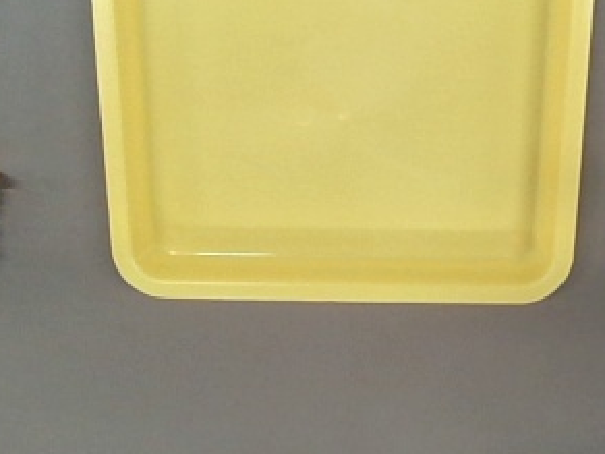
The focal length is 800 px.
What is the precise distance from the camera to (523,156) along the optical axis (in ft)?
1.88

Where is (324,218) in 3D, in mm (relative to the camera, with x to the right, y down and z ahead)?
(18, -7, 603)

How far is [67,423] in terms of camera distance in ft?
2.23

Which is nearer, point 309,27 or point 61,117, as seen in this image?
point 309,27

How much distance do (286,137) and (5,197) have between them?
0.22 metres

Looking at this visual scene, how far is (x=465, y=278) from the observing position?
1.945 feet

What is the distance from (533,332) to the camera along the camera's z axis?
612mm

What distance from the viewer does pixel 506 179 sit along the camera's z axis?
1.899 ft

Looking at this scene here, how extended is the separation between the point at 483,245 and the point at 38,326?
1.160ft

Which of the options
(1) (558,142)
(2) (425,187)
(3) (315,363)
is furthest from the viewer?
(3) (315,363)

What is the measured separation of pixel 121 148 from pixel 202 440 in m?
0.25

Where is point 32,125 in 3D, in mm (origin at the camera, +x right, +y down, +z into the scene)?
(-197, -75, 606)

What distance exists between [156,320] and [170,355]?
3.1cm

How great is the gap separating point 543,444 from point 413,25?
35.0cm

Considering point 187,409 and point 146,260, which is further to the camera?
point 187,409

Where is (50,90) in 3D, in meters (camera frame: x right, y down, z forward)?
(-0.181, -0.100, 0.596)

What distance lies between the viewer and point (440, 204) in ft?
1.94

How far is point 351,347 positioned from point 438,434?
0.10m

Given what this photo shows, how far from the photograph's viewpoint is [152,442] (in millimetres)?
676

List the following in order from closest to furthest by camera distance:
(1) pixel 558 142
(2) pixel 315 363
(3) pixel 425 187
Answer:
(1) pixel 558 142
(3) pixel 425 187
(2) pixel 315 363

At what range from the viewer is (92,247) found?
2.068ft

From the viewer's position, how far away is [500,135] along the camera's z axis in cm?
56.9

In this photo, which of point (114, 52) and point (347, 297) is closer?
point (114, 52)
